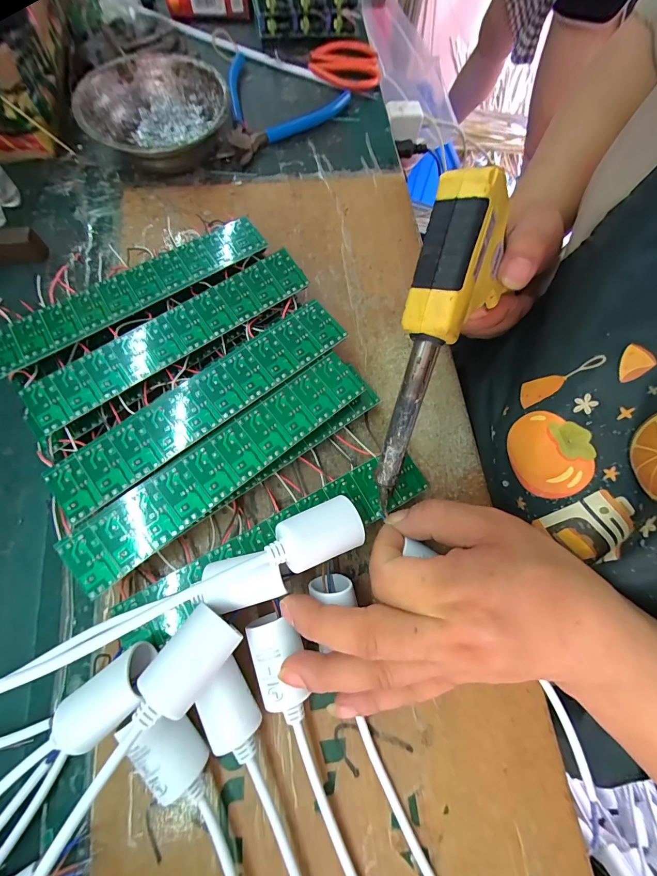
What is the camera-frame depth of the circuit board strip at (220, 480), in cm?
21.9
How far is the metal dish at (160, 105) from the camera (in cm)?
31.6
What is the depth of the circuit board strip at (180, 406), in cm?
22.7
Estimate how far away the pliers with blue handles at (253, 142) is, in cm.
35.2
